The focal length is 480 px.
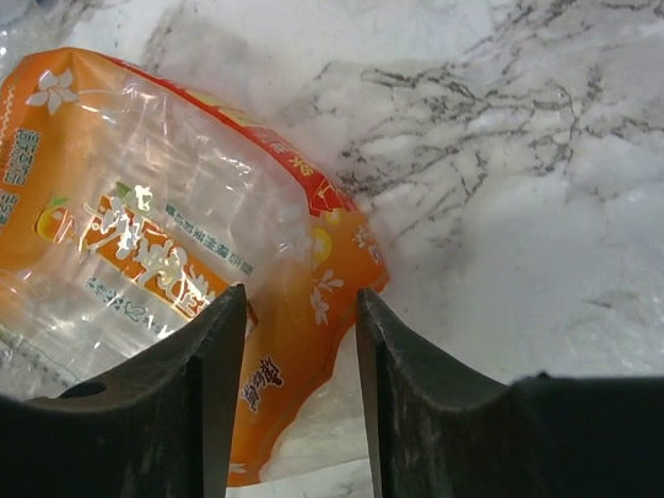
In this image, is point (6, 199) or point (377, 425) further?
point (6, 199)

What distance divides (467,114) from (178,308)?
0.12 meters

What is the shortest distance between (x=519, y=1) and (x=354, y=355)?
137 mm

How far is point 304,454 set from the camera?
0.646 ft

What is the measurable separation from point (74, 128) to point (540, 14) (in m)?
0.16

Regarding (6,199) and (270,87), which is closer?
(6,199)

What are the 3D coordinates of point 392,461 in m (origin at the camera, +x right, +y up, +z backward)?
(0.009, -0.032, -0.072)

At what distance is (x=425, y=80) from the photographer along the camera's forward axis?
170 millimetres

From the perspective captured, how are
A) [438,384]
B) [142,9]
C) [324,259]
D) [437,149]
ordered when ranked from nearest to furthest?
[438,384] < [324,259] < [437,149] < [142,9]

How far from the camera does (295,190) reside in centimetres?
14.6

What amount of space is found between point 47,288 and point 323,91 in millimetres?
122

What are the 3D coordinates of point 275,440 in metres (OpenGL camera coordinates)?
(-0.018, -0.061, -0.155)

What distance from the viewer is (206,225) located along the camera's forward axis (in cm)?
15.1

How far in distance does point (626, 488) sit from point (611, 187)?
0.15 metres

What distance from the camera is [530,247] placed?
16.5cm

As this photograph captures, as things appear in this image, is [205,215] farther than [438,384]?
Yes

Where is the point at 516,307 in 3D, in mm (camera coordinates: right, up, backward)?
(64, -20, -169)

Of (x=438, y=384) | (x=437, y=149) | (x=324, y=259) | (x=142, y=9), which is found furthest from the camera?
(x=142, y=9)

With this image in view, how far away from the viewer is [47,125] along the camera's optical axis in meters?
0.15

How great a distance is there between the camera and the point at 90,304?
0.16 metres

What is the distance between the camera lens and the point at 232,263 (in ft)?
0.49

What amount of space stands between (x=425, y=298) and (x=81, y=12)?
0.20 m

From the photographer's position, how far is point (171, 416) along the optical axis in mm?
73
